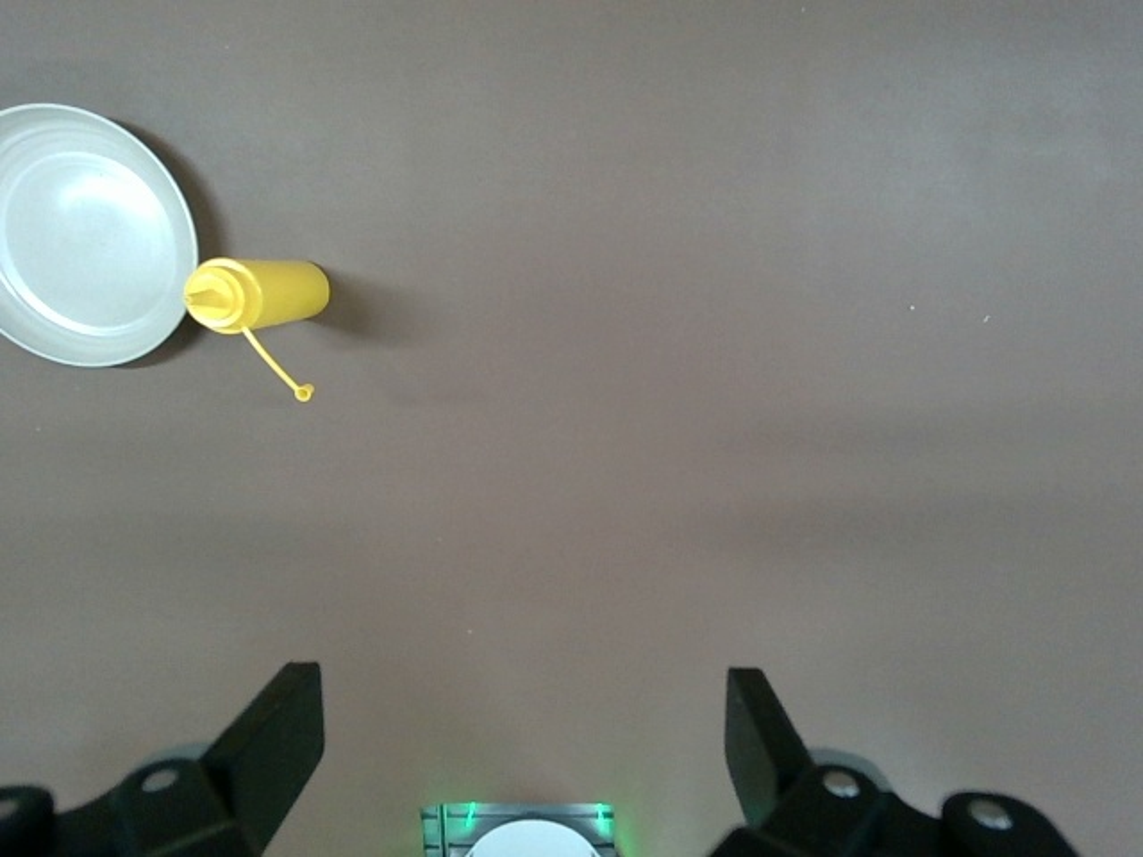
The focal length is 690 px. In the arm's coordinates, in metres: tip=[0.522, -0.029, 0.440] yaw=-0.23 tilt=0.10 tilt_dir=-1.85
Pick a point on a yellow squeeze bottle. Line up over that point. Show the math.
Yellow squeeze bottle: pixel (236, 295)
Going straight down, the gripper lands at: (560, 388)
Error right in the picture ≈ -0.198 m
Error up in the picture ≈ 0.085 m
Picture right, in the arm's axes = (cos(yaw), sin(yaw)) = (cos(-0.23), sin(-0.23)) = (0.974, -0.228)
Picture up, in the arm's axes = (-sin(yaw), cos(yaw)) = (0.228, 0.974)
Move = error right · picture right + error up · picture up = -0.198 · (0.974, -0.228) + 0.085 · (0.228, 0.974) = (-0.173, 0.128) m
New position = tip + move = (0.522, -0.029) + (-0.173, 0.128) = (0.349, 0.099) m
Length of the move = √((-0.173)² + 0.128²) = 0.215 m
Lined up before moving (within 0.02 m)? 0.215 ≥ 0.02, so no
